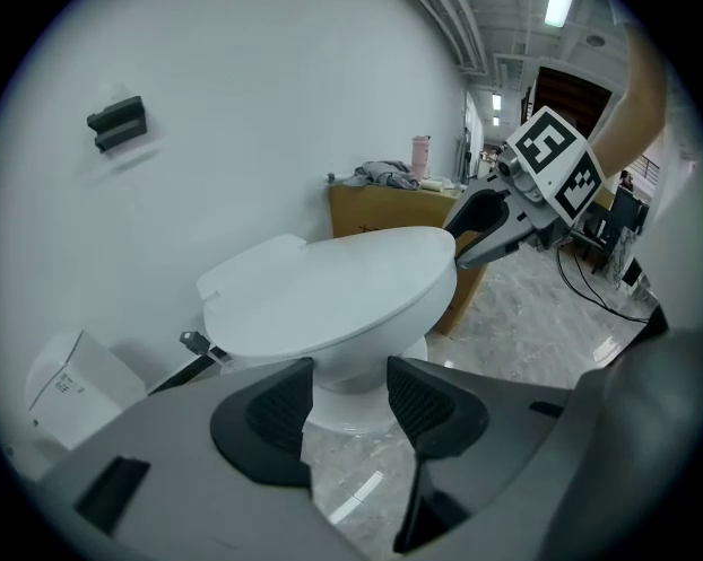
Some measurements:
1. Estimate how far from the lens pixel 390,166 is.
65.6 cm.
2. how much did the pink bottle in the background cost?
can't tell from the photo
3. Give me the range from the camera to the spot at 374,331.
9.8 cm.
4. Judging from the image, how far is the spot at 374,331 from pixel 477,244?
16.1 cm.
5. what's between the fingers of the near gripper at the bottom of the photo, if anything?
nothing, it looks empty
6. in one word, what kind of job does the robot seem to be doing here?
bathroom
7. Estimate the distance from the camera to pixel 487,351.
73.2 cm.
